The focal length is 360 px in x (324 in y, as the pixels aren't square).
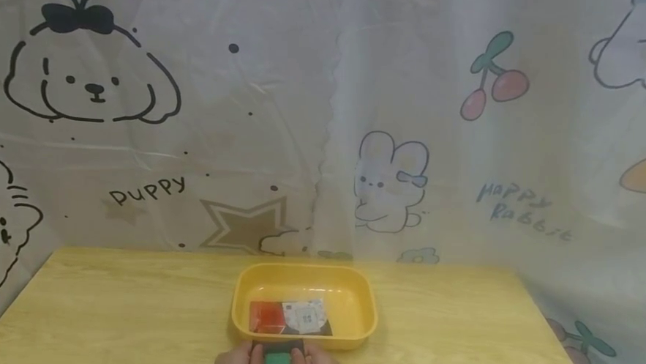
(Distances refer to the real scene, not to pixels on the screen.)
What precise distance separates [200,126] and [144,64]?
12.2 centimetres

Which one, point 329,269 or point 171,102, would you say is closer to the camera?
point 171,102

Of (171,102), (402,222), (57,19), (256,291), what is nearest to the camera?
(57,19)

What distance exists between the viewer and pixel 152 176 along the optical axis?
62.3 centimetres

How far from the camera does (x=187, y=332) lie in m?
0.612

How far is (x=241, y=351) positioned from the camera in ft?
1.559

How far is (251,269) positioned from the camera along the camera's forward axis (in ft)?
2.143

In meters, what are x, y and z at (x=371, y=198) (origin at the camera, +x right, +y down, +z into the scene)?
(0.093, 0.035, 0.706)

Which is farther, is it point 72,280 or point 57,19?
point 72,280

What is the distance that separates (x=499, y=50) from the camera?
20.84 inches

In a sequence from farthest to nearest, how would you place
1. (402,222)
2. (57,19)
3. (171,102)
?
1. (402,222)
2. (171,102)
3. (57,19)

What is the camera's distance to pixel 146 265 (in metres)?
0.732

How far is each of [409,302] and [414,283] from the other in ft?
0.198

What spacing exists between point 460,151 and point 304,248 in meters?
0.369

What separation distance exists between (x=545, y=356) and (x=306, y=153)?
57.7cm

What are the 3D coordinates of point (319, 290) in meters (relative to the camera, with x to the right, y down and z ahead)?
(-0.007, 0.231, 0.691)

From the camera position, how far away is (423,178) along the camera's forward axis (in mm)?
642

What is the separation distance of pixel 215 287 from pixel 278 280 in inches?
5.57

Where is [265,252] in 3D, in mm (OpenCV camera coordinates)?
(-124, 168, 776)

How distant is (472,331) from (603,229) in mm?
296

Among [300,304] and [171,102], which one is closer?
[171,102]

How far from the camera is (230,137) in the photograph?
0.580 metres

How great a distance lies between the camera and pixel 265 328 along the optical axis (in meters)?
0.619
